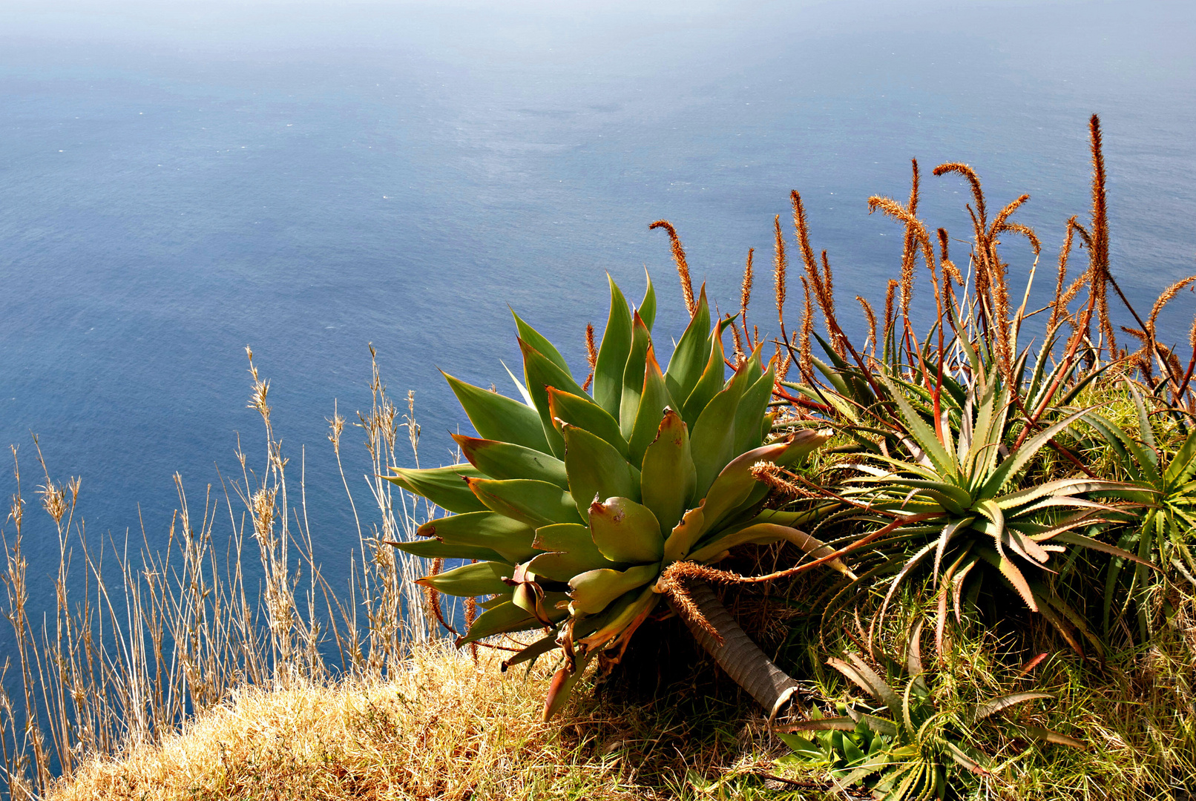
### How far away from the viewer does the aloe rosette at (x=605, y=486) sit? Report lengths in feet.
8.0

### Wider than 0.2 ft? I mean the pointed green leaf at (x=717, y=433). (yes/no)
yes

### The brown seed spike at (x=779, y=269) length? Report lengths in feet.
1.0

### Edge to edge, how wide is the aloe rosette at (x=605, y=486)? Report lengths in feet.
3.1

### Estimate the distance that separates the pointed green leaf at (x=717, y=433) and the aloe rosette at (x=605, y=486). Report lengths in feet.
1.0

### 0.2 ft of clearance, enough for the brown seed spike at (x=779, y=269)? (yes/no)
yes

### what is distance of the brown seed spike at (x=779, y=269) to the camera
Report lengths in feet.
9.4

